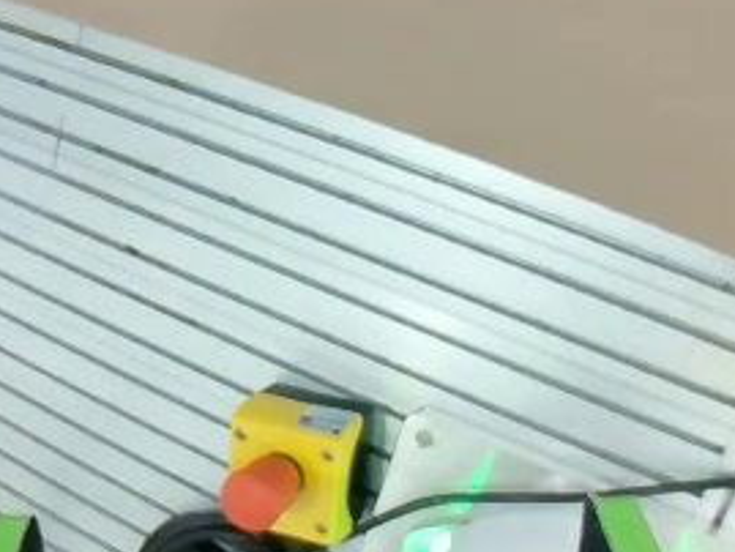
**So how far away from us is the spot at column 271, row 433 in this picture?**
58.3 centimetres

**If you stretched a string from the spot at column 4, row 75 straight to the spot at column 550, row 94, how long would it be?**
42.9 centimetres

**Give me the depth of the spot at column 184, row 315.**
65.5 centimetres

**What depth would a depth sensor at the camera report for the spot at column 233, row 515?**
54.7 centimetres

